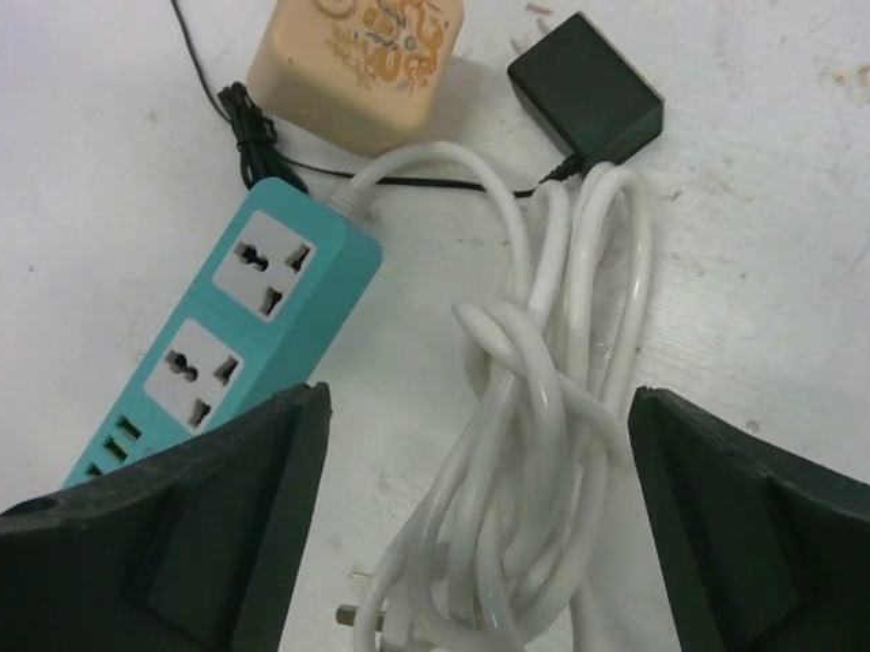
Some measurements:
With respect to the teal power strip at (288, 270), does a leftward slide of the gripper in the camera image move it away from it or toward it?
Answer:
Toward it.
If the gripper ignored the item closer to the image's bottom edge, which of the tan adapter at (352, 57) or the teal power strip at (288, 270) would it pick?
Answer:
The tan adapter.
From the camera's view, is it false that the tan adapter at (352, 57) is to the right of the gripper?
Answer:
Yes.
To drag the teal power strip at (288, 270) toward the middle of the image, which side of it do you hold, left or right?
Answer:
Right.
